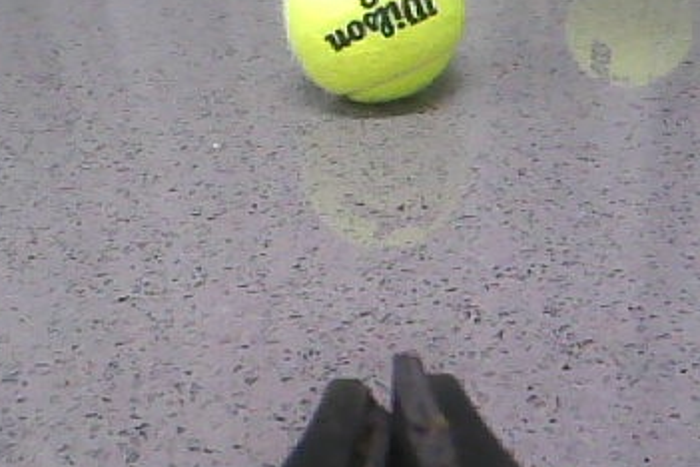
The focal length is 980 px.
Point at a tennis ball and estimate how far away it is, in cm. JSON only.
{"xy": [373, 2], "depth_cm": 34.3}
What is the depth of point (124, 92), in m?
0.407
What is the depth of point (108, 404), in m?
0.228
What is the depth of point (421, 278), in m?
0.266
